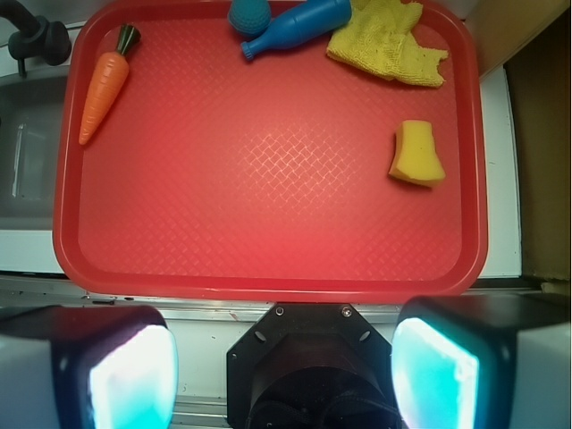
From the viewpoint of this photo, the yellow sponge at (416, 154) is 28cm away.
From the viewpoint of this photo, the red tray at (268, 286) is 28cm away.
From the viewpoint of this photo, the yellow cloth at (387, 43) is 29cm away.
From the viewpoint of this photo, the blue bowling pin at (297, 25) is 28cm away.
From the viewpoint of this photo, the spot at pixel (239, 62) is 31cm away.
From the viewpoint of this photo, the spot at pixel (235, 280) is 29cm away.
Looking through the camera, the spot at pixel (164, 261) is about 29cm away.
Relative to the camera, the spot at pixel (73, 198) sits at a depth of 30cm.
